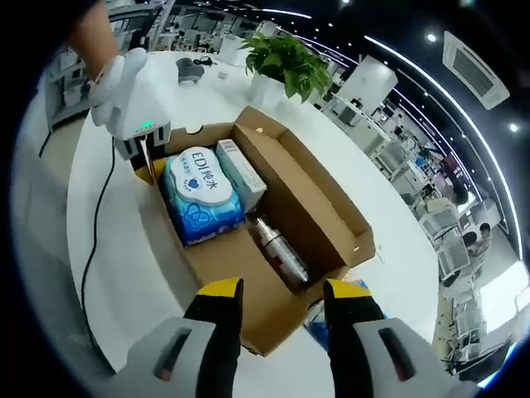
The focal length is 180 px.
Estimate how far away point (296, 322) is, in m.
0.136
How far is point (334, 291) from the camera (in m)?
0.090
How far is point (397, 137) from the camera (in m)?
4.186
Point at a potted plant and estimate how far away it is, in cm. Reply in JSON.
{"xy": [282, 64], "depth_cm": 44.3}
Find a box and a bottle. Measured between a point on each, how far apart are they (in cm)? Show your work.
Box: pixel (304, 203), depth ≈ 23.1 cm
Bottle: pixel (282, 256), depth ≈ 23.7 cm
Offset across the image ≈ 7.9 cm
Depth offset = 23.7 − 23.1 = 0.6 cm
Total distance = √(offset across the image² + depth offset²) = √(7.9² + 0.6²) = 7.9 cm
